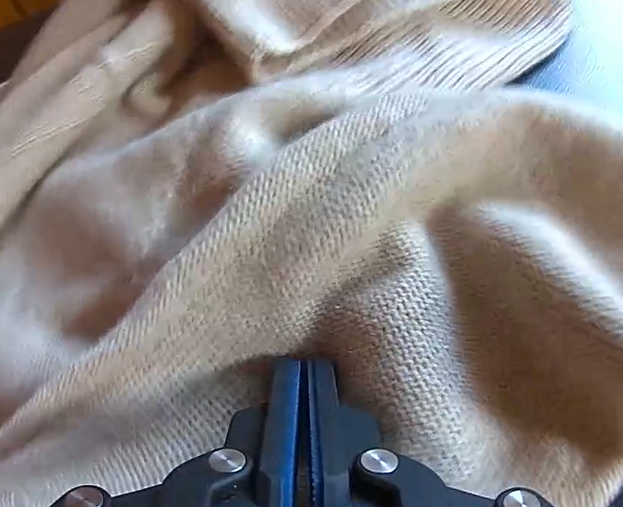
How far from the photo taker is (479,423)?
0.096 meters

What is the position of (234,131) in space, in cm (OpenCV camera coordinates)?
(-2.3, -3.6, 13.1)

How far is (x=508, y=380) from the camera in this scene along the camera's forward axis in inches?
3.97

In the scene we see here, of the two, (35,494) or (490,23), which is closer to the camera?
(35,494)

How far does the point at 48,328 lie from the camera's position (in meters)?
0.125

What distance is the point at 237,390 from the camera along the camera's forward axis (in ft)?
0.350

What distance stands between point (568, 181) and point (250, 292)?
0.309 ft

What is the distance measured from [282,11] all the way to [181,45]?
4.5cm

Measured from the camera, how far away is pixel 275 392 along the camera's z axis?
0.095 m

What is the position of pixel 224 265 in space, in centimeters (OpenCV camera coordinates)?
(-2.1, 0.3, 10.8)

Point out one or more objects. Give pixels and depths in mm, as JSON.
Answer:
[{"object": "sweater", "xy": [287, 186], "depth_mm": 112}]

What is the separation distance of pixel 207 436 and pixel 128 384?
0.078 ft

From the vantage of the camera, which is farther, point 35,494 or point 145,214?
point 145,214

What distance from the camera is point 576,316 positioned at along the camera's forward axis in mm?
95

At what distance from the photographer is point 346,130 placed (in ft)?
0.392

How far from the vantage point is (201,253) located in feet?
0.352

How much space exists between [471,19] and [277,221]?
0.428ft

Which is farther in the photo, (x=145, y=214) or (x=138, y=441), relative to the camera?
(x=145, y=214)
